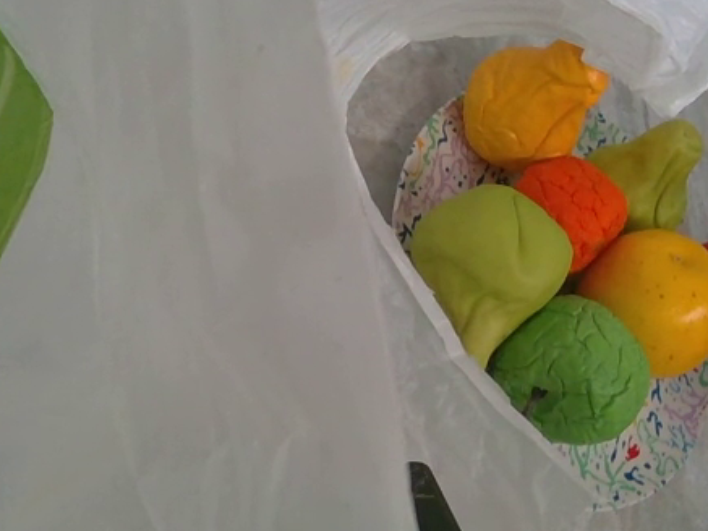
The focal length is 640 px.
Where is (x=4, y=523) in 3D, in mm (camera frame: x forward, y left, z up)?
(216, 118, -87)

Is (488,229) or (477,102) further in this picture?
(477,102)

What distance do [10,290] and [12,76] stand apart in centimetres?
8.1

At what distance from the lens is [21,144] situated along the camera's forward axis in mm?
244

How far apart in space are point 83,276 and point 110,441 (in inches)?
2.42

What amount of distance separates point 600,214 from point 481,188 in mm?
68

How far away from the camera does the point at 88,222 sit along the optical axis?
0.794 ft

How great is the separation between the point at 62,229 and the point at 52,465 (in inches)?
3.36

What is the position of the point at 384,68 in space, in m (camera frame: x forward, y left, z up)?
(0.353, -0.017, 0.109)

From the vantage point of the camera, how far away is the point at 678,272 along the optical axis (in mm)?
306

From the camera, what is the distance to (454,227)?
0.896 ft

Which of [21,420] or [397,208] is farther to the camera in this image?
[397,208]

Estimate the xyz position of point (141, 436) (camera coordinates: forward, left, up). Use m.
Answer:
(0.232, 0.076, -0.062)

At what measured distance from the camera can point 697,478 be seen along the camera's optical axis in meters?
0.383

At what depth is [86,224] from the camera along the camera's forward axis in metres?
0.242

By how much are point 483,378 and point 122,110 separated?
18.7cm

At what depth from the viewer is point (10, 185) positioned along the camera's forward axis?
0.241 m

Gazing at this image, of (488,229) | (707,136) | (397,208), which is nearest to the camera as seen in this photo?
(488,229)

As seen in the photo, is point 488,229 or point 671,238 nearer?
point 488,229

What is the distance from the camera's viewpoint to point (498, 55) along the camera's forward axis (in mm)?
333

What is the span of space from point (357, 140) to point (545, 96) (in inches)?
3.80

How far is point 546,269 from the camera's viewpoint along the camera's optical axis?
0.890ft

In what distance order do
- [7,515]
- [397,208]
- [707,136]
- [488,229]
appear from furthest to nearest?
[707,136] → [397,208] → [488,229] → [7,515]
